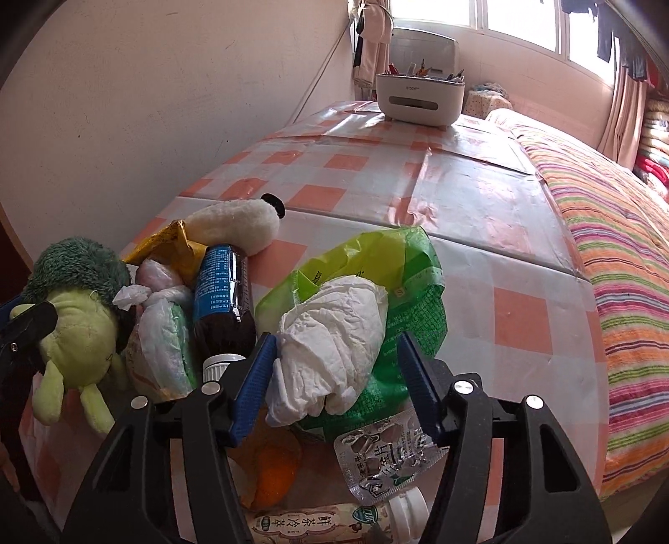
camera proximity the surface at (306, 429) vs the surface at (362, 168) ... surface at (306, 429)
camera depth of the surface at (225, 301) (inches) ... 6
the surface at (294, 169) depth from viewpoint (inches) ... 14
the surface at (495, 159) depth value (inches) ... 15
